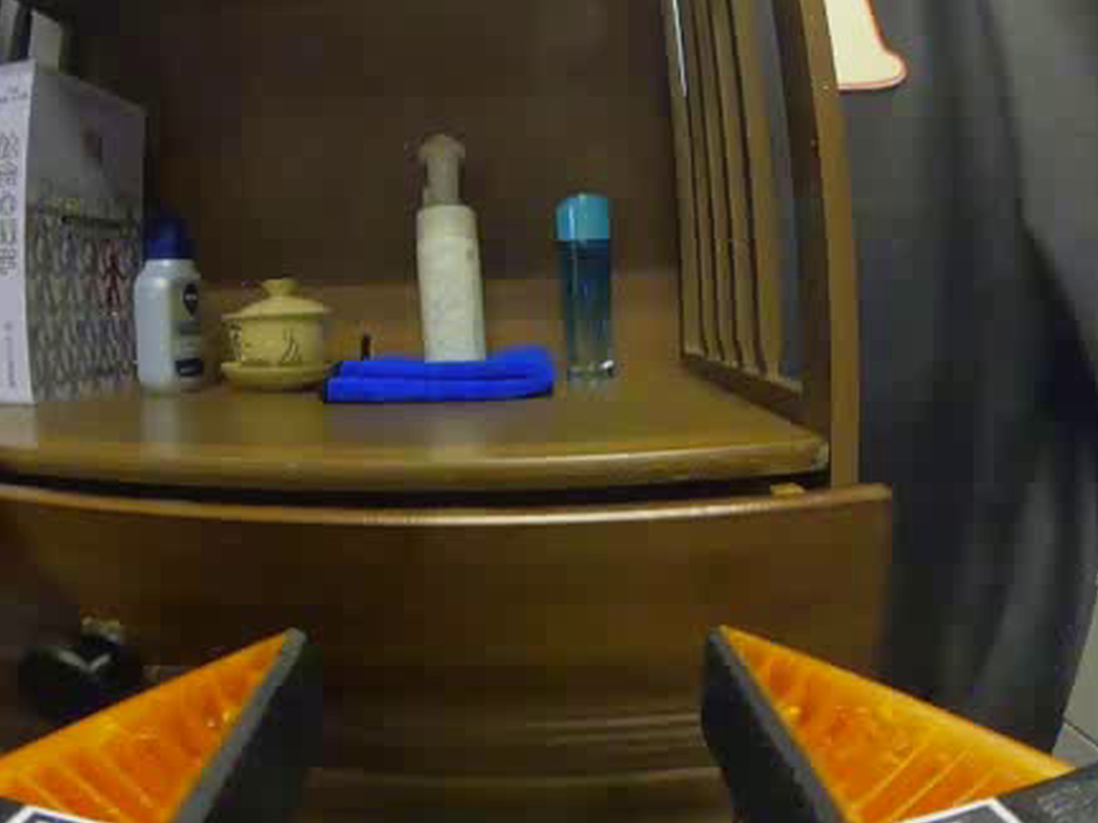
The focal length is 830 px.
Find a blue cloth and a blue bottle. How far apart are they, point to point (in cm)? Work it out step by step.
Blue cloth: pixel (440, 374), depth ~ 52.3 cm
Blue bottle: pixel (585, 285), depth ~ 61.7 cm
Gap across the image ~ 12.0 cm
Depth gap = 61.7 - 52.3 = 9.4 cm
Total distance = sqrt(gap across the image**2 + depth gap**2) = sqrt(12.0**2 + 9.4**2) = 15.2 cm
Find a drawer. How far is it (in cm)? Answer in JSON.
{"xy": [410, 593], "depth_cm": 28.6}
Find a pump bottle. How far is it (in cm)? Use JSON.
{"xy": [451, 257], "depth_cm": 61.3}
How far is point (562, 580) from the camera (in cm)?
28.3
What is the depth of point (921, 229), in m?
1.080
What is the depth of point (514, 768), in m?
0.281
